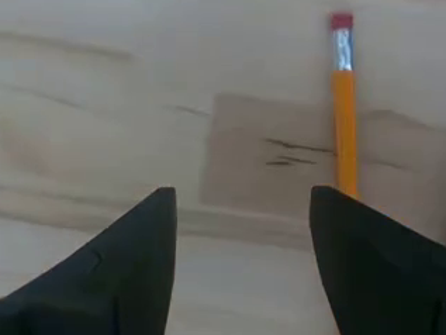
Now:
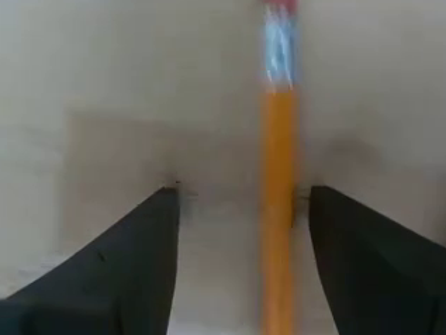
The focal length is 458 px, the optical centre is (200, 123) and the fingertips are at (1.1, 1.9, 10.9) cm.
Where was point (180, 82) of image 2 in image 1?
[283, 75]
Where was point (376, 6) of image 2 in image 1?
[401, 25]
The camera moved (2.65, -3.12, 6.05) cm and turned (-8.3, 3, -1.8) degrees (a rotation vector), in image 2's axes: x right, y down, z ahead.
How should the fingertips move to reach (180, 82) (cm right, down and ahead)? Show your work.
Match in image 1: (283, 75)
Lens distortion: small
Without the rotation = (283, 75) rotated by (8.3, -3, 1.8) degrees = (263, 9)
Shift in x = 263 - 180 = 83 px
Pixels from centre = 263 - 200 = 63 px
Depth = (focal length × move right - pixels from centre × move ahead) / shift = (458 × 2.65 - 63 × 6.05) / 83 = (1213.7 - 381.15) / 83 = 832.55 / 83 = 10.0 cm
Right of the camera = (x - centre x) × depth / focal length = (180 - 200) × 10.0 / 458 = -0.4 cm
Down from the camera = (y - centre y) × depth / focal length = (82 - 123) × 10.0 / 458 = -0.9 cm
From the fingertips = (right, down, depth) - fingertips = (-0.4, -0.9, 10.0) - (1.1, 1.9, 10.9) = (-1.5, -2.8, -0.9) cm
Between the fingers? no
